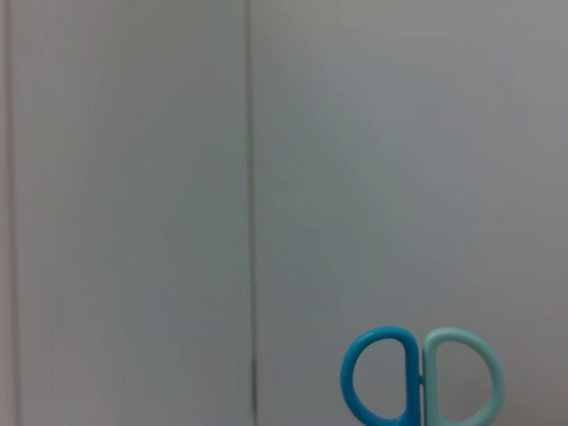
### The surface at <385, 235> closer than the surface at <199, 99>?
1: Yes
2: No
1

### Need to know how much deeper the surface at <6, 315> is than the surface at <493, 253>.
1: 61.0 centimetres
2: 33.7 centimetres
2

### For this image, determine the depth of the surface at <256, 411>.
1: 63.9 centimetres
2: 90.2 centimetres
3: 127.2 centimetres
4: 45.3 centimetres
4

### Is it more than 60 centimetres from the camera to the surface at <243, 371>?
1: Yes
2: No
2

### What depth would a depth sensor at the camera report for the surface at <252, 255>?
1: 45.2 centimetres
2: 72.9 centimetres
1

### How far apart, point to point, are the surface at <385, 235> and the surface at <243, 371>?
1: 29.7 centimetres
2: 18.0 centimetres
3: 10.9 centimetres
2

